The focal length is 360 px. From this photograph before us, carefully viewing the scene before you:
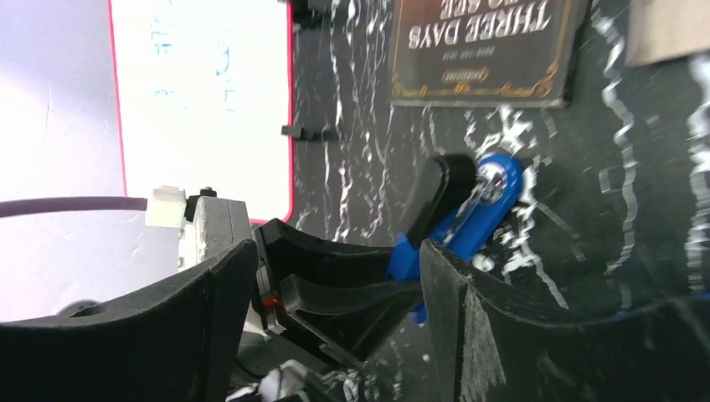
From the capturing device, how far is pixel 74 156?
624 millimetres

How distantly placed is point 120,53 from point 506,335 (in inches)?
24.95

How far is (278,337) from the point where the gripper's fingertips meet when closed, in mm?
91

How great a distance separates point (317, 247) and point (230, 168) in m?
0.28

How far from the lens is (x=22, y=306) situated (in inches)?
22.96

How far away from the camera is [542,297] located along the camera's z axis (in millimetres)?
223

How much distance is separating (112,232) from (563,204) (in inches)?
28.13

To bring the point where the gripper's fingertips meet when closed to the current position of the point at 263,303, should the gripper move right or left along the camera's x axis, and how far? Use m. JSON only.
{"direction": "left", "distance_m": 0.045}

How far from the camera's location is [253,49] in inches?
17.64

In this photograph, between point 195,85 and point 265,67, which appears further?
point 195,85

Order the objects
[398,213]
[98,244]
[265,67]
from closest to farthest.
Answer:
[398,213], [265,67], [98,244]

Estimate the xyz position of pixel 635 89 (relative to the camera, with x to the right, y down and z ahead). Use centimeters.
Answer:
(13.9, -5.8, 17.9)

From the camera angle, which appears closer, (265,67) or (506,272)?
(506,272)

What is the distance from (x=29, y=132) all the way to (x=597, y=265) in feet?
2.60

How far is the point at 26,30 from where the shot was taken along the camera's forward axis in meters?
0.60

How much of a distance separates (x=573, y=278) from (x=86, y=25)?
825 mm

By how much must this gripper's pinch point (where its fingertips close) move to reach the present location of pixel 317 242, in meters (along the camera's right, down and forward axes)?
(-0.019, 0.009, 0.109)

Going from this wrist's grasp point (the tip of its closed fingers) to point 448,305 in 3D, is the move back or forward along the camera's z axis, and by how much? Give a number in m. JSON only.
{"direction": "back", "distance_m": 0.043}

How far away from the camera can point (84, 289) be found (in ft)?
2.05

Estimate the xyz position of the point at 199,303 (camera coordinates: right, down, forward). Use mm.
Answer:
(-41, 26, 95)

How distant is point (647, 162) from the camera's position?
0.577ft

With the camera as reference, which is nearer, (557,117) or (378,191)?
(557,117)

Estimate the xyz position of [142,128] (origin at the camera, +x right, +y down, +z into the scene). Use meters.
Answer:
(-0.312, -0.112, 0.528)

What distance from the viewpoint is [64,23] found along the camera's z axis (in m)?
0.62

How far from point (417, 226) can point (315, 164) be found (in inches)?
10.81

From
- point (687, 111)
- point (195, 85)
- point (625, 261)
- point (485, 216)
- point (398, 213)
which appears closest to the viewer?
point (687, 111)

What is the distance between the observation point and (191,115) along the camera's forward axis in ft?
1.62
